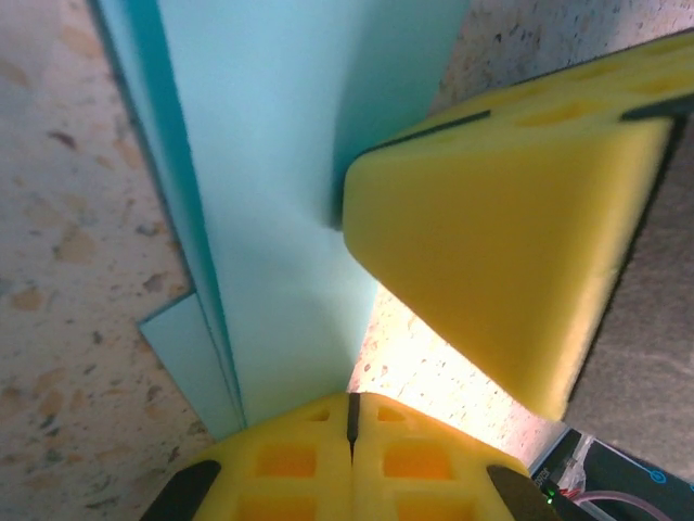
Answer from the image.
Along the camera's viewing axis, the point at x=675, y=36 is 0.070 meters out.
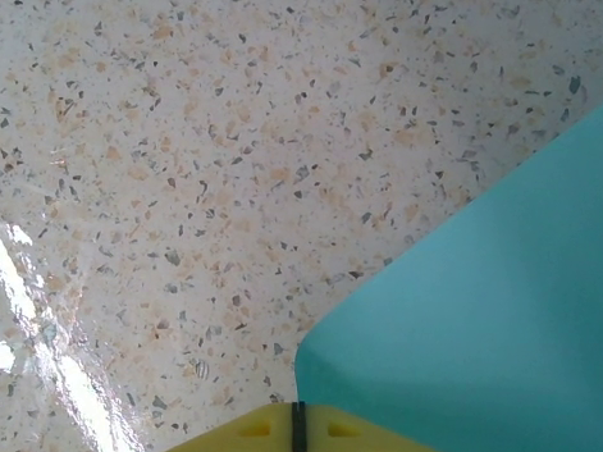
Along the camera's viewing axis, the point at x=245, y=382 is 0.128 meters out.
